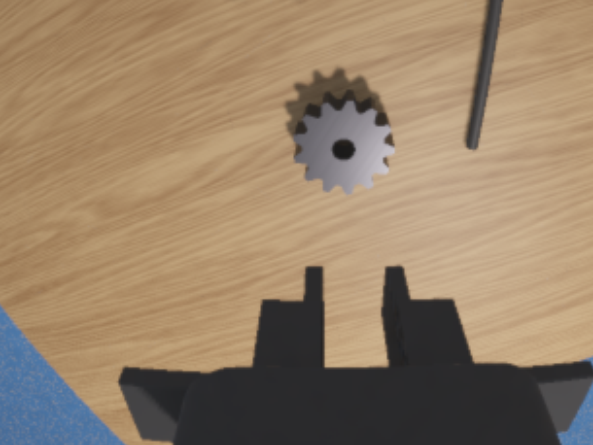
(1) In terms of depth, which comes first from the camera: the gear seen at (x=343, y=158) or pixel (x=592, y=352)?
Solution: gear seen at (x=343, y=158)
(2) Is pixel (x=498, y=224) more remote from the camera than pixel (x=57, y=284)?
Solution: No
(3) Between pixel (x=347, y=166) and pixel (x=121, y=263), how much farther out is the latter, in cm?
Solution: 7.4
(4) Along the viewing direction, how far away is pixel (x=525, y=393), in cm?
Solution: 9.1
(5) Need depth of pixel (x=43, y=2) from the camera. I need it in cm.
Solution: 24.1
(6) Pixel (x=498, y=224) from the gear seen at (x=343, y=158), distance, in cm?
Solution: 11.0
